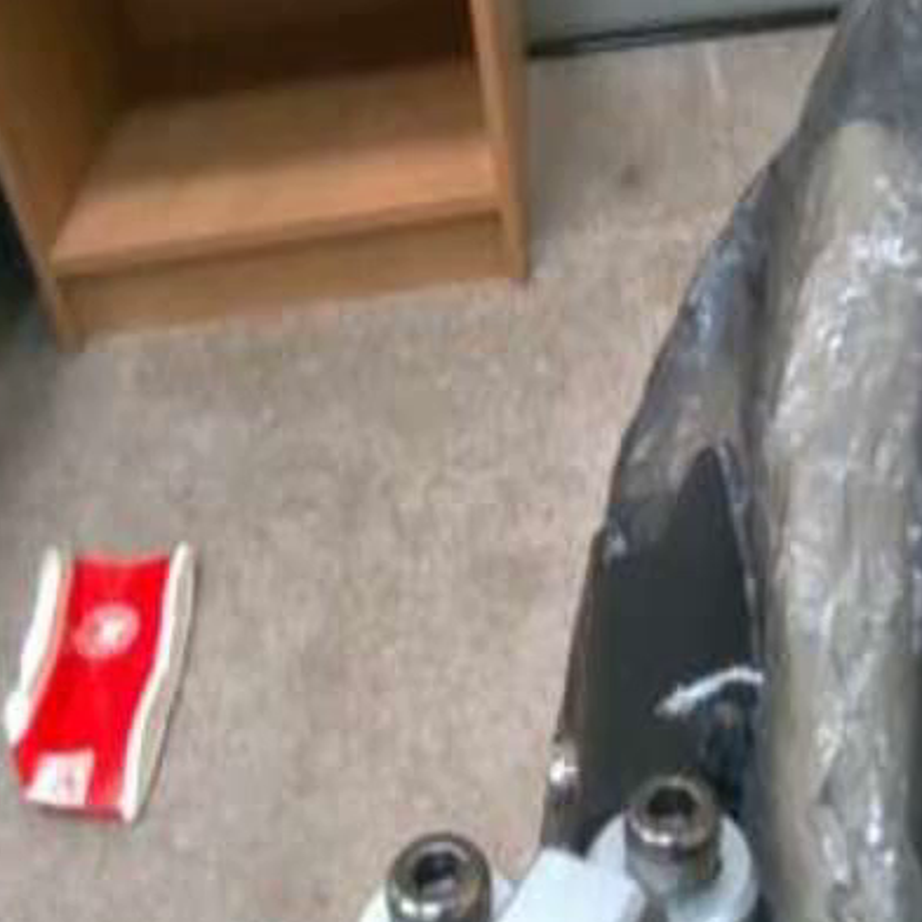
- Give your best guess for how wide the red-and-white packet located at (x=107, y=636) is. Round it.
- Just about 4 in.
